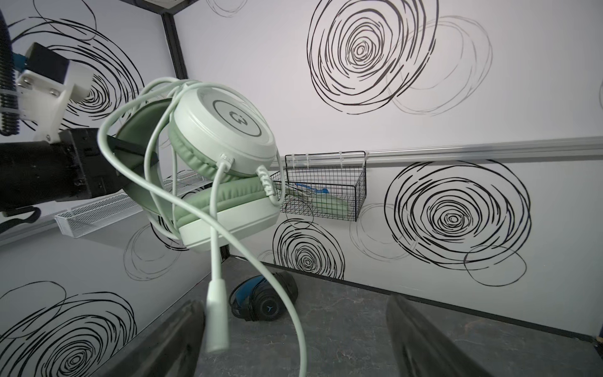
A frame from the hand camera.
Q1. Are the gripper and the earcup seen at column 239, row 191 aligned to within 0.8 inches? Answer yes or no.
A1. no

